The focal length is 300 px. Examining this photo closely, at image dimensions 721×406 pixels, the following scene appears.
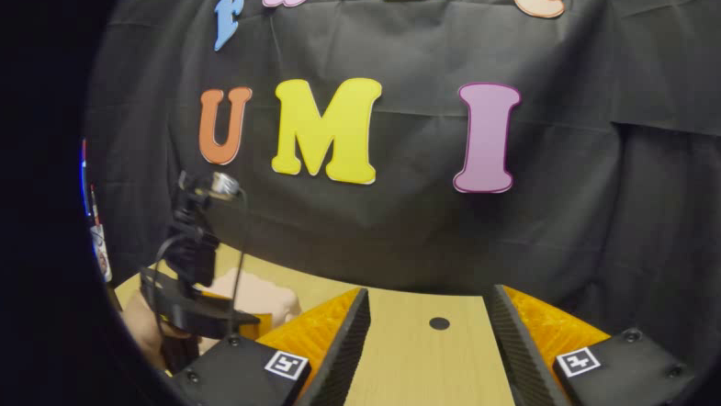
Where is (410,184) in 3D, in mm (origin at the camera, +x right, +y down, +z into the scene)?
(125, -55, 750)

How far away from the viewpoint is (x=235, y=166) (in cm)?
95.3

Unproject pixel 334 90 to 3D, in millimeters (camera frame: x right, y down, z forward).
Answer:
(-81, -342, 768)

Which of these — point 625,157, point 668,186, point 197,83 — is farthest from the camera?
point 197,83

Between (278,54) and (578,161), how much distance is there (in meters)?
0.952

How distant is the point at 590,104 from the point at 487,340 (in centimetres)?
78.3

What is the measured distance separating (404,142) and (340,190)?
0.752 ft

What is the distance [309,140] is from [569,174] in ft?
2.377

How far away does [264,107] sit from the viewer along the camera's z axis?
0.867m

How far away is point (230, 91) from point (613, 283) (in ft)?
4.752

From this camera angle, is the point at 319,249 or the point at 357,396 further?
the point at 319,249

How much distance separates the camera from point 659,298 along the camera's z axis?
469mm

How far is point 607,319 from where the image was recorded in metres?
0.661

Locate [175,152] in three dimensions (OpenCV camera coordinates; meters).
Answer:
(-0.784, -0.211, 1.063)

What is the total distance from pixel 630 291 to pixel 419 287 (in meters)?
0.665

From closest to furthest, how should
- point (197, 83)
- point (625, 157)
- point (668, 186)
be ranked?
point (668, 186)
point (625, 157)
point (197, 83)

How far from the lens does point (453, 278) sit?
0.813 metres

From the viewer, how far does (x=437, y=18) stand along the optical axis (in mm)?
644

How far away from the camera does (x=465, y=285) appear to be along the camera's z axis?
80.5cm

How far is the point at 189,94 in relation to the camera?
991mm

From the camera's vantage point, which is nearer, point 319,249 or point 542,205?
point 542,205

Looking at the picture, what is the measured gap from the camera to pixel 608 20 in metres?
0.519
